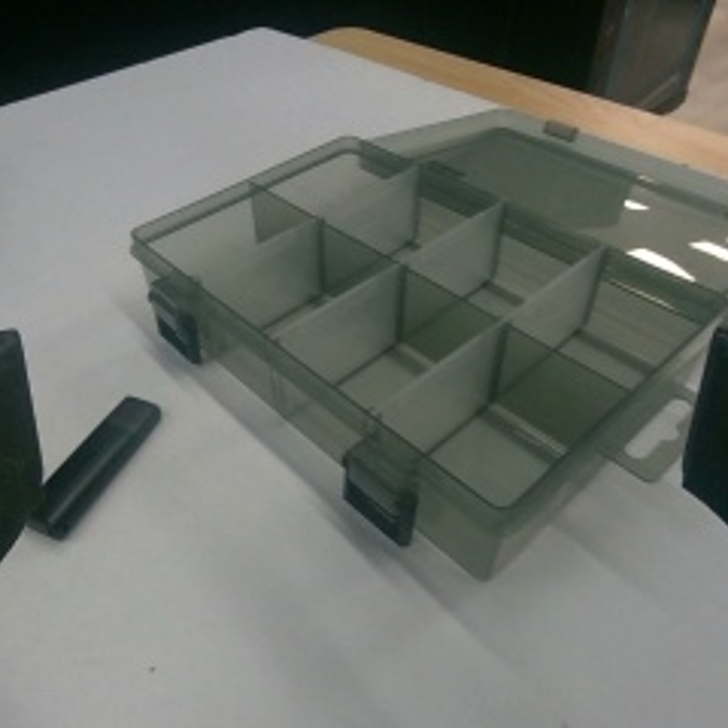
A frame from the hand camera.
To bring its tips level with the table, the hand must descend 10 cm.
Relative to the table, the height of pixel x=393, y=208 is 3 cm.
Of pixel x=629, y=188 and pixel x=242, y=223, pixel x=629, y=188 is lower.
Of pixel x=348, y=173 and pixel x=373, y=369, pixel x=348, y=173 is higher.
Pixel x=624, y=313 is 2 cm above the table.
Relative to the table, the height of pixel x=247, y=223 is 2 cm.
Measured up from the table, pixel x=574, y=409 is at 2 cm.
